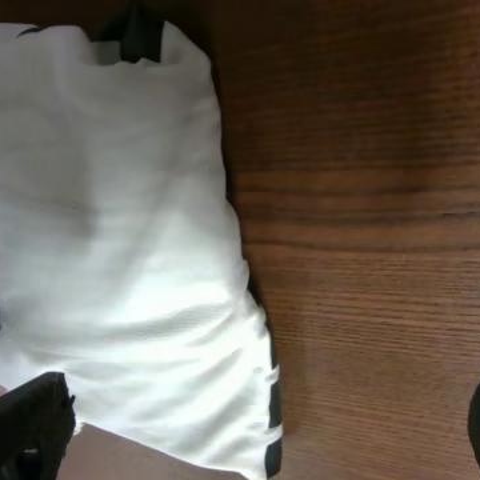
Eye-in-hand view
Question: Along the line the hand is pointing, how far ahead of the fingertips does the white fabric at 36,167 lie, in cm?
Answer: 8.2 centimeters

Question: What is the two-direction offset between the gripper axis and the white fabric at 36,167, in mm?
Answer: Left: 86 millimeters / up: 29 millimeters

